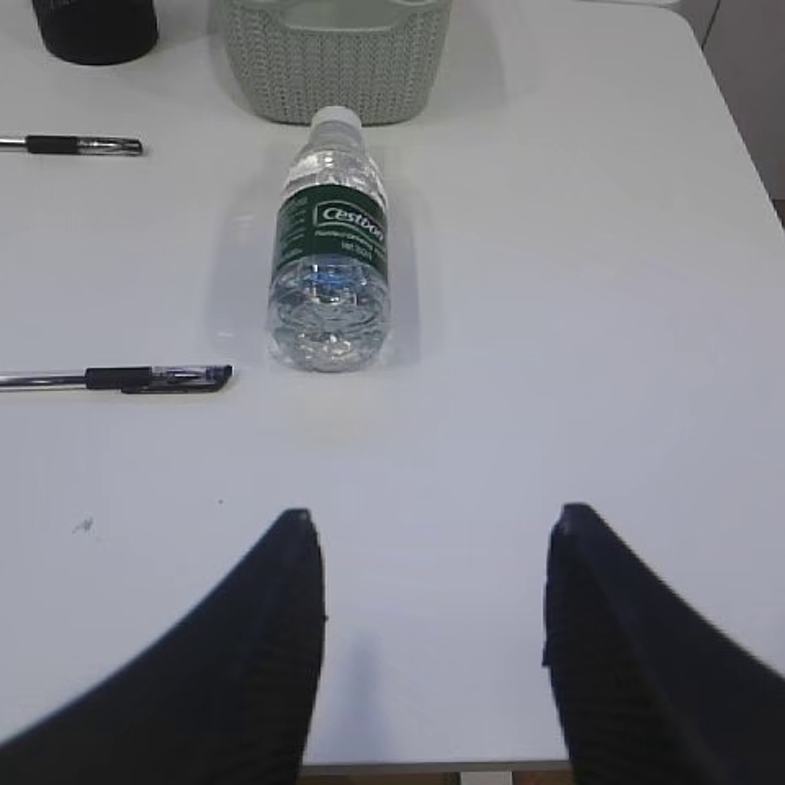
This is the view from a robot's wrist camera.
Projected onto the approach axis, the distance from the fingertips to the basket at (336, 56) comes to 43.1cm.
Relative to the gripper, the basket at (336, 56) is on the left.
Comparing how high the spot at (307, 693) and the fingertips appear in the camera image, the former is lower.
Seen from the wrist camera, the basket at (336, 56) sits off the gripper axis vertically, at 3.9cm up.
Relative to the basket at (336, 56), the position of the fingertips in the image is lower.
